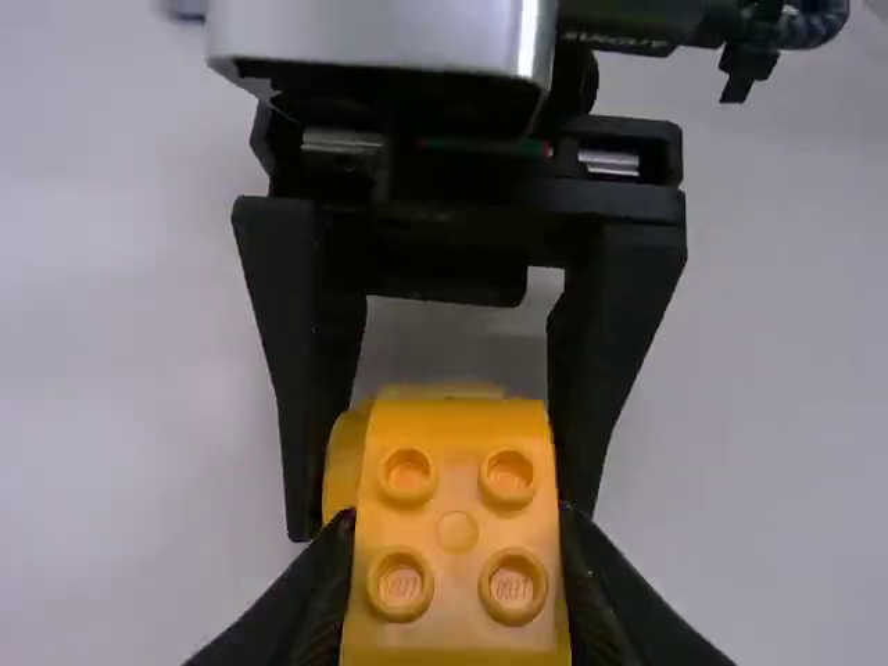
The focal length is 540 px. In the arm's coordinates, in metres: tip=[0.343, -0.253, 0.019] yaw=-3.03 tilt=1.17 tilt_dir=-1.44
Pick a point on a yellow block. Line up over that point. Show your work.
Yellow block: pixel (451, 491)
Going straight down, the gripper lands at: (458, 534)
Offset right in the picture ≈ -0.001 m
Offset up in the picture ≈ 0.002 m
Picture right, in the arm's axes = (cos(yaw), sin(yaw)) = (cos(-3.03), sin(-3.03)) = (-0.994, -0.111)
Picture up, in the arm's axes = (-sin(yaw), cos(yaw)) = (0.111, -0.994)
Move = offset right × picture right + offset up × picture up = -0.001 × (-0.994, -0.111) + 0.002 × (0.111, -0.994) = (0.001, -0.002) m
Goal = tip + move = (0.343, -0.253) + (0.001, -0.002) = (0.344, -0.255) m
Distance to move = √(0.001² + (-0.002)²) = 0.002 m
Lined up before the move (within 0.02 m)? 0.002 < 0.02, so yes
